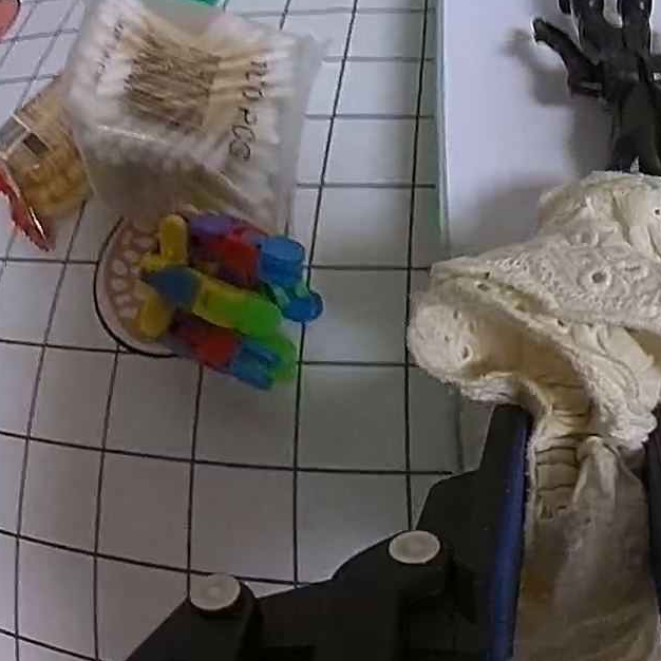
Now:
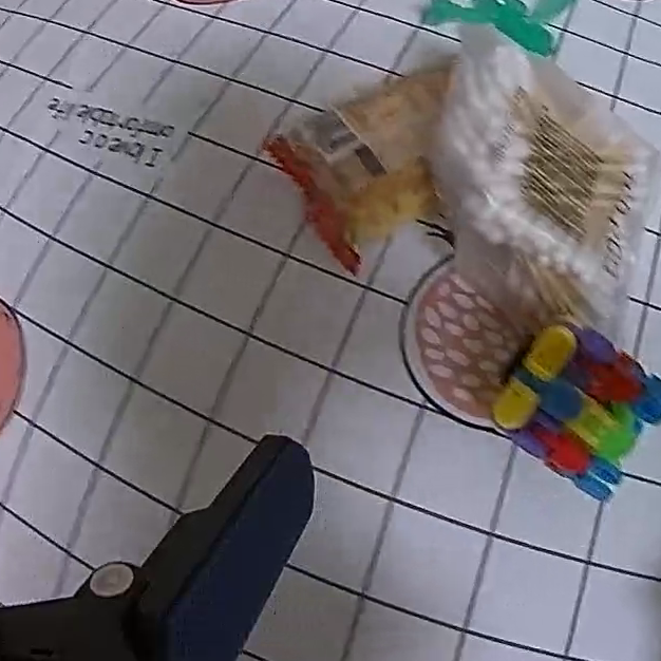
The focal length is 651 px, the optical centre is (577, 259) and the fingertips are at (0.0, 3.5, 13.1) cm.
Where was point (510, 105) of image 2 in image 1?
[113, 38]
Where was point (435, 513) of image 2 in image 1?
[141, 453]
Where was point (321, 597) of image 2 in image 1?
[65, 565]
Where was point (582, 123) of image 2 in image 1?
[206, 34]
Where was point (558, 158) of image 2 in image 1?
[168, 69]
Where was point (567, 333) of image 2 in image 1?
[177, 219]
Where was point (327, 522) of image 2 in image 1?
[56, 489]
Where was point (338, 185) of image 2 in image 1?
[15, 176]
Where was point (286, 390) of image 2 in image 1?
[13, 376]
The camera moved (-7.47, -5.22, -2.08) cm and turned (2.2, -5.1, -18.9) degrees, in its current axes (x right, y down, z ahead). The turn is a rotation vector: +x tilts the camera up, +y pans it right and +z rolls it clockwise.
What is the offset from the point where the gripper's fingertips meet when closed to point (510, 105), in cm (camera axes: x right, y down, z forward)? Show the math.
In image 1: (113, 38)
Lens distortion: too large to triangulate
Estimated depth ~ 17.8 cm
Right of the camera = (x - centre x) * depth / focal length = (510 - 577) * 17.8 / 651 = -1.8 cm
Down from the camera = (y - centre y) * depth / focal length = (105 - 259) * 17.8 / 651 = -4.2 cm
Offset = (right, down, depth) - fingertips = (-1.8, -4.2, 17.8) - (0.0, 3.5, 13.1) = (-1.8, -7.7, 4.7) cm
If I closed now, would that point be between the fingertips? no
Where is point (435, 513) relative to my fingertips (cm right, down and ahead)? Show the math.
In image 1: (141, 453)
Lens distortion: too large to triangulate
Estimated depth ~ 16.8 cm
Right of the camera ~ -3.9 cm
Down from the camera ~ 7.0 cm
Offset = (right, down, depth) - fingertips = (-3.9, 7.0, 16.8) - (0.0, 3.5, 13.1) = (-3.9, 3.5, 3.7) cm
If I closed now, would that point be between the fingertips? no
